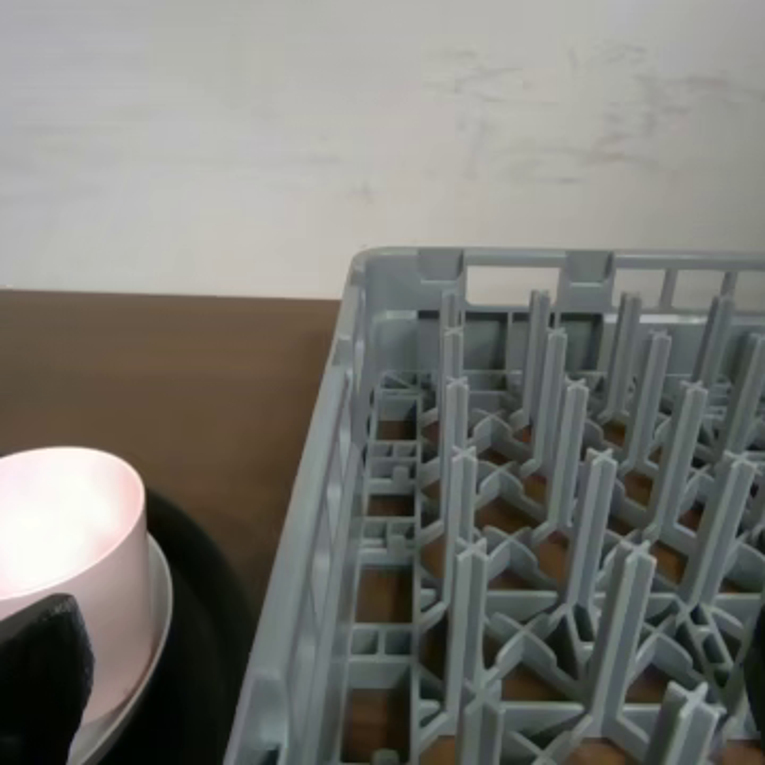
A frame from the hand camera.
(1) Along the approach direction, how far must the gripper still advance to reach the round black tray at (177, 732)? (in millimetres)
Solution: 108 mm from the fingertips.
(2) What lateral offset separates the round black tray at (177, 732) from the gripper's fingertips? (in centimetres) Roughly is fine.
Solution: 9 cm left, roughly.
